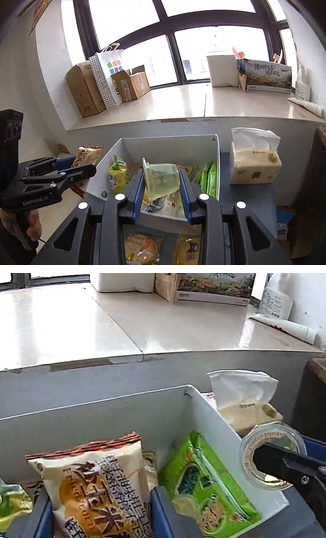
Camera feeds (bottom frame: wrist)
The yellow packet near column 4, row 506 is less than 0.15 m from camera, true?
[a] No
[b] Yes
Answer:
[a] No
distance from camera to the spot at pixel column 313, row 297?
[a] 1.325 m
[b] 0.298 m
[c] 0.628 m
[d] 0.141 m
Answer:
[c] 0.628 m
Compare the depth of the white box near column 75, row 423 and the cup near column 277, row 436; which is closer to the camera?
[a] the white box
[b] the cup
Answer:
[b] the cup
